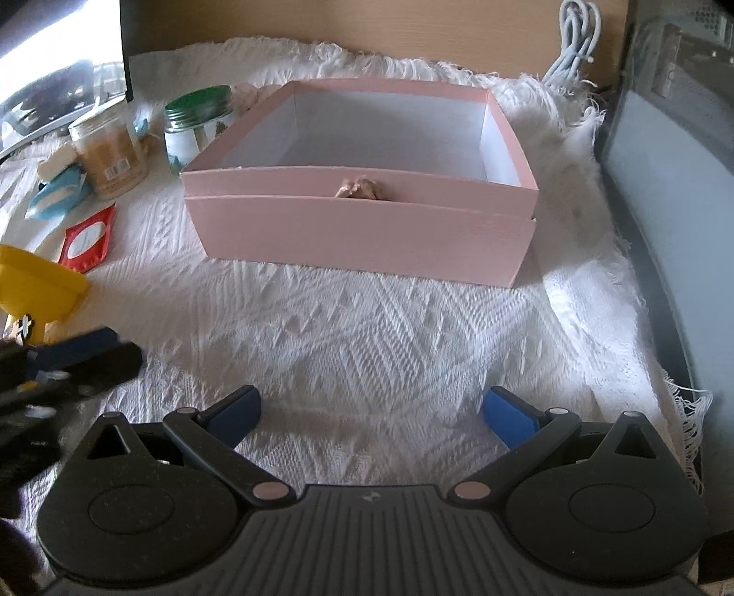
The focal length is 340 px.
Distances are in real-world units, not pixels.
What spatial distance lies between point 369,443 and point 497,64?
386 millimetres

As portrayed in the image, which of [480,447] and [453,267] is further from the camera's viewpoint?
[453,267]

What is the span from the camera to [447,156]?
293mm

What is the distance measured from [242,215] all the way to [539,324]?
0.178 m

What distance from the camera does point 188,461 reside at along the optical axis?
67 millimetres

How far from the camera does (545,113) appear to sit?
0.877 ft

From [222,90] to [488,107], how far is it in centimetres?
23.9

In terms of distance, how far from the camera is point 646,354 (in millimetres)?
125

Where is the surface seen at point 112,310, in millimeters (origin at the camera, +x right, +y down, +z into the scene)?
(-179, 2, 188)

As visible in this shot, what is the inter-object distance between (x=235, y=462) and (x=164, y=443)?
0.084 ft

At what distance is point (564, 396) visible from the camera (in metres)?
0.150

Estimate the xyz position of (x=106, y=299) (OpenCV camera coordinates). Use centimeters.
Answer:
(-19.1, -0.6, 19.4)

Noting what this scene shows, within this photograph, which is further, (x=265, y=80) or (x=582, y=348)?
(x=265, y=80)

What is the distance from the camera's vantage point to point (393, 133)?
1.001 feet

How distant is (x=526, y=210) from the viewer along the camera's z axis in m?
0.150

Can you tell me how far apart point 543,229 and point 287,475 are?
21.0cm

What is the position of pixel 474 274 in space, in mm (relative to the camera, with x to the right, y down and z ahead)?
(57, -19, 189)

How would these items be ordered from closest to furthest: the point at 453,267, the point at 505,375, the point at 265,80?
the point at 505,375 → the point at 453,267 → the point at 265,80

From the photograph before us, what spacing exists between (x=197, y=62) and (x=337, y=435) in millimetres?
475

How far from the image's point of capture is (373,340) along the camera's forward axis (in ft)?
0.579

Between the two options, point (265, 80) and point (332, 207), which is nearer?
point (332, 207)

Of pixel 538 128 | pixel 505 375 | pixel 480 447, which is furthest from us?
pixel 538 128

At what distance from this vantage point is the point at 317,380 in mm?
161
